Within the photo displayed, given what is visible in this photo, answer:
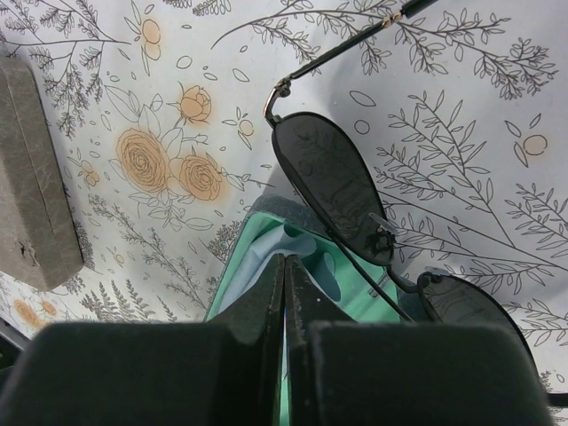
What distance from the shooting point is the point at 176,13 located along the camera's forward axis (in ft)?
0.506

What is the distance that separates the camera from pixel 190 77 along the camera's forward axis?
6.54 inches

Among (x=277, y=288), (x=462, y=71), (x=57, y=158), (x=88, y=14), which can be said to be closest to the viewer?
(x=277, y=288)

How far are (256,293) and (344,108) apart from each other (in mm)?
87

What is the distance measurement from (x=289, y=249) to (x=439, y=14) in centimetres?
10.7

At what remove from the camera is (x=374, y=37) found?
12.8cm

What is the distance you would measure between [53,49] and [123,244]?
0.418 feet

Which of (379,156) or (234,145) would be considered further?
(234,145)

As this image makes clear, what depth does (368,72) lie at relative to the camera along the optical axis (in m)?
0.134

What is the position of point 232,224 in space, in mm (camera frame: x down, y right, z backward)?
(5, -31, -198)

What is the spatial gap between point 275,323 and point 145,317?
242 mm

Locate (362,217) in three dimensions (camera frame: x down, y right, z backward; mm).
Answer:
(0, 27, -124)

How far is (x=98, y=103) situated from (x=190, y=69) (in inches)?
2.76

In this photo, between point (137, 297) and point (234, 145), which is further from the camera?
point (137, 297)

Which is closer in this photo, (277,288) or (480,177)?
(277,288)

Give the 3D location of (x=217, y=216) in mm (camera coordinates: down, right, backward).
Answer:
(0, -40, -199)

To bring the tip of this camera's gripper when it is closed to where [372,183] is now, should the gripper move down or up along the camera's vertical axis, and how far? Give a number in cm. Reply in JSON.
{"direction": "up", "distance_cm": 3.3}

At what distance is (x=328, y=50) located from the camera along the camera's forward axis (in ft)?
0.446

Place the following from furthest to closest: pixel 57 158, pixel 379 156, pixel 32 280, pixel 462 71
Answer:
1. pixel 32 280
2. pixel 57 158
3. pixel 379 156
4. pixel 462 71

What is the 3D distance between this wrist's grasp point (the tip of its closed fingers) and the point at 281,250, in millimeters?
11

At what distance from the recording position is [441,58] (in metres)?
0.122

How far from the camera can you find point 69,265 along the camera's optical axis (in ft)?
0.877

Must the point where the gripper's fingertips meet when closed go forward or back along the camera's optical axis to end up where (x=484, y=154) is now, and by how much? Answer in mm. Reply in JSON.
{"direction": "back", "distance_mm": 19}

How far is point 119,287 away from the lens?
27.9 cm

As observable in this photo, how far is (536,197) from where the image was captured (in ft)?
0.426

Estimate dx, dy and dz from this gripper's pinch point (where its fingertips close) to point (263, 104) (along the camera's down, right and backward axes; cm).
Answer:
(-7.0, -0.9, -0.8)

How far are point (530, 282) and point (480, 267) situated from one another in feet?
0.065
